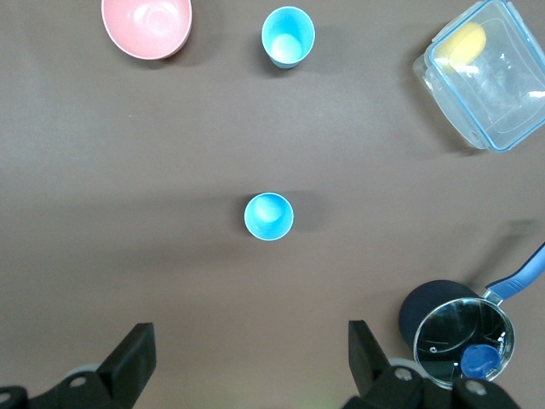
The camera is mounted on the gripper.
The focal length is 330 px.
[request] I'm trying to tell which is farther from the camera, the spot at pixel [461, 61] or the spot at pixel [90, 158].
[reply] the spot at pixel [90, 158]
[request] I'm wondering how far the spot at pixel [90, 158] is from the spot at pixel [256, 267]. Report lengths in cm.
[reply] about 35.9 cm
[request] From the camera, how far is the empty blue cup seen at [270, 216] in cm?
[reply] about 59.7 cm
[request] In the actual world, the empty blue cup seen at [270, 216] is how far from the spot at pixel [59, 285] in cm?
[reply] about 43.1 cm
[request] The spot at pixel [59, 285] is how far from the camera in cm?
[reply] about 63.0 cm
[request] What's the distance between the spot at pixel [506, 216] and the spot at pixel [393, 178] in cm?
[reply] about 22.3 cm
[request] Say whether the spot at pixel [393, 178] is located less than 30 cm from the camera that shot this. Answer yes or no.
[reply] no
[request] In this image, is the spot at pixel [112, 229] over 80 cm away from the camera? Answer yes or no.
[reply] no
